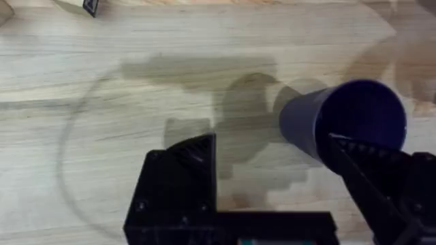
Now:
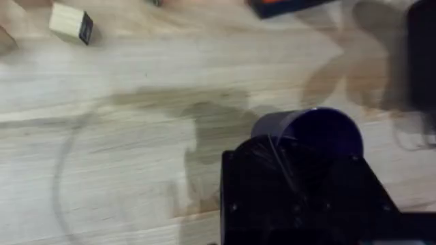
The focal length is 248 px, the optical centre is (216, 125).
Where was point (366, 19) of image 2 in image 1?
out of view
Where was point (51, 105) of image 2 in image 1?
[54, 86]
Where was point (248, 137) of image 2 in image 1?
[274, 129]
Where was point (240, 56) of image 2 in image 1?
[270, 34]
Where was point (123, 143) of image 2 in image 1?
[133, 130]
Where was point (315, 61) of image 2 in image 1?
[360, 43]
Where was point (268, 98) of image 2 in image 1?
[299, 85]
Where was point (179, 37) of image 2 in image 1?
[199, 10]
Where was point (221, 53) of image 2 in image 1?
[248, 30]
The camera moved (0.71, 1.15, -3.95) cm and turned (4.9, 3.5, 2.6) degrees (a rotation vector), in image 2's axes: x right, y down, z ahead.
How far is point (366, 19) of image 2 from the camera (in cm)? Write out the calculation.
In image 1: out of view, so can't triangulate
Estimated depth ≈ 36.0 cm
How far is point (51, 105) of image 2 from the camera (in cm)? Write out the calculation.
In image 1: (54, 86)
Lens distortion: small
With the camera's turn undone = (54, 86) rotated by (-4.9, -3.5, -2.6) degrees = (32, 114)
Disparity in x = 32 − 51 = -19 px
Pixels from centre = 32 − 216 = -184 px
Depth = (focal length × move right − pixels from centre × move ahead) / disparity = (248 × 0.71 − (-184) × (-3.95)) / (-19) = (176.08 − 726.8) / (-19) = -550.72 / (-19) = 29.0 cm
